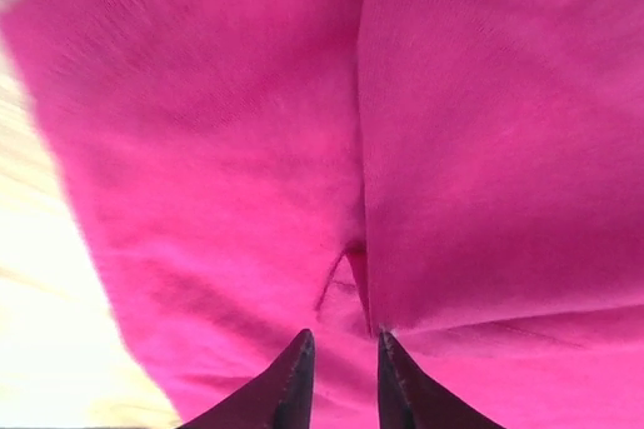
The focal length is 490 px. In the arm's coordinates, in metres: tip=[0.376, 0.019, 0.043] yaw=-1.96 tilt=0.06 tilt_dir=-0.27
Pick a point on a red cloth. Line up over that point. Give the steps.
Red cloth: at (480, 165)
Spot straight below the gripper: (346, 273)
Gap right in the image ≈ 0.037 m
Gap up in the image ≈ 0.046 m
Image right, in the arm's axes = (cos(yaw), sin(yaw)) = (cos(-1.96), sin(-1.96)) = (-0.379, -0.925)
Image up, in the arm's axes = (-sin(yaw), cos(yaw)) = (0.925, -0.379)
Move = gap right * image right + gap up * image up = 0.037 * (-0.379, -0.925) + 0.046 * (0.925, -0.379) = (0.029, -0.052) m
Target = tip + move = (0.376, 0.019) + (0.029, -0.052) = (0.405, -0.033) m
Distance to move = sqrt(0.029^2 + (-0.052)^2) = 0.060 m
Lined up before the move (within 0.02 m)? 0.060 >= 0.02, so no
